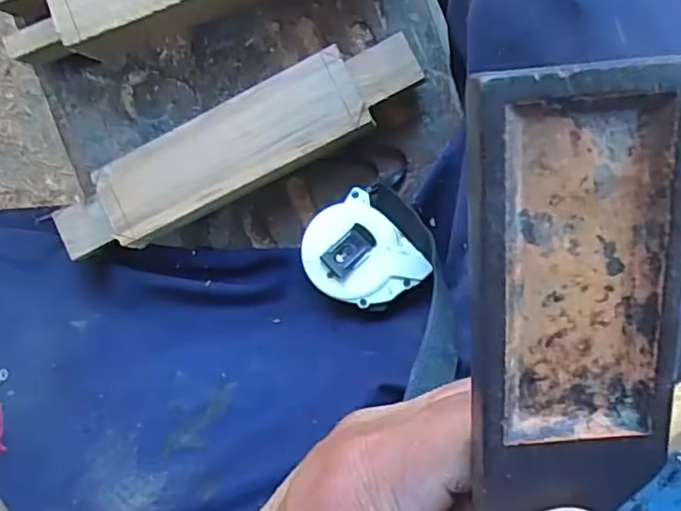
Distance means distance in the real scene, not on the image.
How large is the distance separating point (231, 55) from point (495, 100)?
322 mm

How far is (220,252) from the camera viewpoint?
1.356 feet

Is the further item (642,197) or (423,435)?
(423,435)

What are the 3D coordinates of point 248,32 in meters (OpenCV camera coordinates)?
(-0.058, -0.142, 0.392)

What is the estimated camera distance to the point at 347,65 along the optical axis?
36.5 centimetres

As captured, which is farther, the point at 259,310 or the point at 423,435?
the point at 259,310

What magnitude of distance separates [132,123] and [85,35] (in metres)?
0.07

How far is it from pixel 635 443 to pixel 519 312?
0.04m

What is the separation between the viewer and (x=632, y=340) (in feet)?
0.42

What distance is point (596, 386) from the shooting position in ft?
0.43

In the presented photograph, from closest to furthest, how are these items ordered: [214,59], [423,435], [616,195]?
[616,195] < [423,435] < [214,59]

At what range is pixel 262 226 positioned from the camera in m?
0.41

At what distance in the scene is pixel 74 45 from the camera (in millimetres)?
358

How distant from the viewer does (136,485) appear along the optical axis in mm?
340

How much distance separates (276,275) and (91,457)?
15.2 centimetres

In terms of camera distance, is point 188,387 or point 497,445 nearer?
point 497,445

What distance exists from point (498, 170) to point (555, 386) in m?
0.05

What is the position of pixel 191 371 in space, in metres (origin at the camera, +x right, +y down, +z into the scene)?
(-0.088, 0.068, 0.365)

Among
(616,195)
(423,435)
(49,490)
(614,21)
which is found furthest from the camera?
(49,490)

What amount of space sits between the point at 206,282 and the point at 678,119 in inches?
12.89

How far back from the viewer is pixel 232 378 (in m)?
0.36

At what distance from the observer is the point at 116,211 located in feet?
1.25

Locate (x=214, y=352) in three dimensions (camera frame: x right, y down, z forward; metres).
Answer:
(-0.075, 0.058, 0.371)
